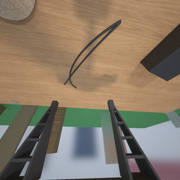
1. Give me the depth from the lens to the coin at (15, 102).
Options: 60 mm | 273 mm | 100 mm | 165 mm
273 mm
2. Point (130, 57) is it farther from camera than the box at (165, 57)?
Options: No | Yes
Yes
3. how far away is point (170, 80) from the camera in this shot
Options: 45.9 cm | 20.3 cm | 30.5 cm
20.3 cm
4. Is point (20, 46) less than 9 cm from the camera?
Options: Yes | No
No
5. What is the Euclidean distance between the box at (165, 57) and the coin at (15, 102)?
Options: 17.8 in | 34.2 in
17.8 in
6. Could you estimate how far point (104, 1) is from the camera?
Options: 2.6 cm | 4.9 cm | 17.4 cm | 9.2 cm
9.2 cm
